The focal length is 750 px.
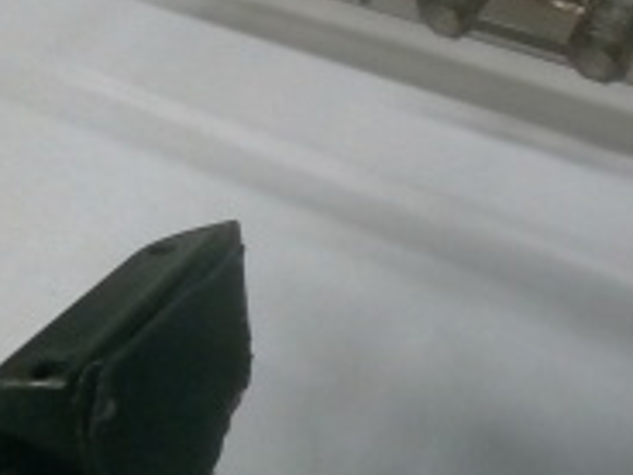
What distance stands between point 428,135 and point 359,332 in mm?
49

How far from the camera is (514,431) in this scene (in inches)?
4.89

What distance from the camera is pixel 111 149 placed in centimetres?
18.2

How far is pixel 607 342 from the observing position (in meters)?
0.129

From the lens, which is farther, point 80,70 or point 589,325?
point 80,70

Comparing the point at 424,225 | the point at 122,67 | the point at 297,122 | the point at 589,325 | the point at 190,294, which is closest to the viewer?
the point at 190,294

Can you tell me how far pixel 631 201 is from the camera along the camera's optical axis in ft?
0.470

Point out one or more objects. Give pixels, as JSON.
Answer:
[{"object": "clear bar handle", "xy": [534, 8]}]

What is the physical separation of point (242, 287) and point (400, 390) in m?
0.052

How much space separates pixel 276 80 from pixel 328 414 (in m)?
0.085

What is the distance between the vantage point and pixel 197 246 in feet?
0.290

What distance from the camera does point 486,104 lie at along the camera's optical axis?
16.5 cm

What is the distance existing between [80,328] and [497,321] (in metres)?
0.083

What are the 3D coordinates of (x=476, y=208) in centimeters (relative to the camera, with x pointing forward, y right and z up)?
(15.1, 3.3, 0.6)

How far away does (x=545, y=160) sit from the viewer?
15.3 cm

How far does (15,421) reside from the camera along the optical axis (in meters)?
0.068

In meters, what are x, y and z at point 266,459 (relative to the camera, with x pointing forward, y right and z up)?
(0.133, -0.008, -0.038)

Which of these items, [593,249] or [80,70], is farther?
[80,70]
